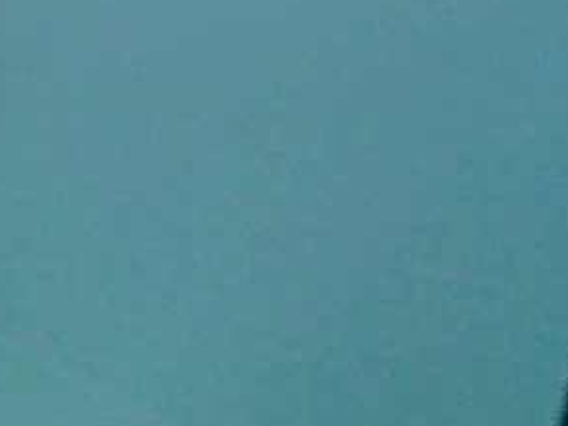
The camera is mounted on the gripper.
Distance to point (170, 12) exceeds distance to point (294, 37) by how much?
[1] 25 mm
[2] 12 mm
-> [1] 25 mm
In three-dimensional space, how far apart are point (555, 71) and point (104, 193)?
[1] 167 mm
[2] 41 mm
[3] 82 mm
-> [3] 82 mm
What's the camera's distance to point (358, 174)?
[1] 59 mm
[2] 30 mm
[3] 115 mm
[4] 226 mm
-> [3] 115 mm
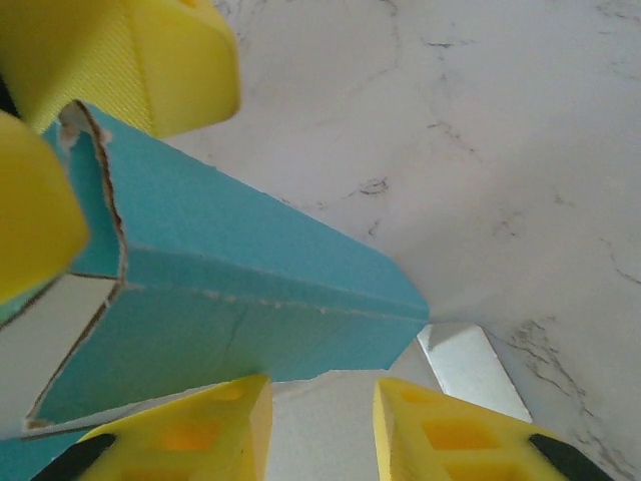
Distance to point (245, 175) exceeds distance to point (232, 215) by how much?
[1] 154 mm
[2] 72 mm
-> [1] 154 mm
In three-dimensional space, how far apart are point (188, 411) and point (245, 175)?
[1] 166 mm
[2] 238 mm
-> [1] 166 mm
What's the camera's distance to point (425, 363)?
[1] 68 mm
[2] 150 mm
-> [2] 150 mm
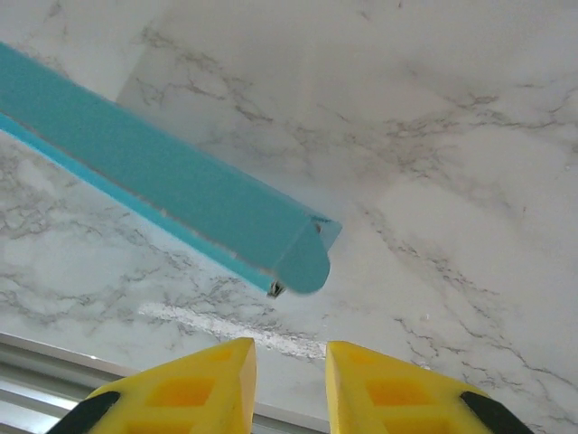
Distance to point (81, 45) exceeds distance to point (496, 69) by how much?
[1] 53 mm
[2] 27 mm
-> [1] 53 mm
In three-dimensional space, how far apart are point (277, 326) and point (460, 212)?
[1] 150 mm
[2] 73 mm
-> [1] 150 mm
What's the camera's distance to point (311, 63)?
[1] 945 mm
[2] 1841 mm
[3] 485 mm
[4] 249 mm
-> [4] 249 mm
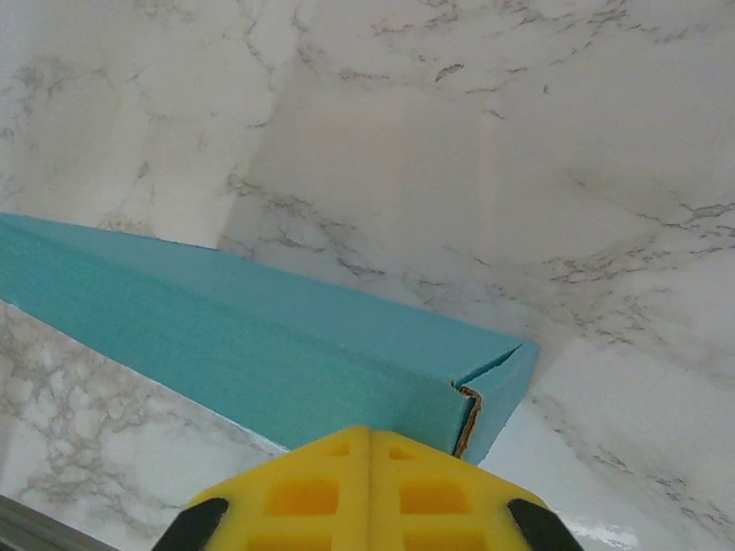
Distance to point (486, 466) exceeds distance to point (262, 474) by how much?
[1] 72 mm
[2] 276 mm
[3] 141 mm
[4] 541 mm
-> [3] 141 mm
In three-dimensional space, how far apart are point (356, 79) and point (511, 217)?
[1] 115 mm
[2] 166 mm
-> [1] 115 mm
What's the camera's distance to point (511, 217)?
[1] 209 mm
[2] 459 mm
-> [1] 209 mm
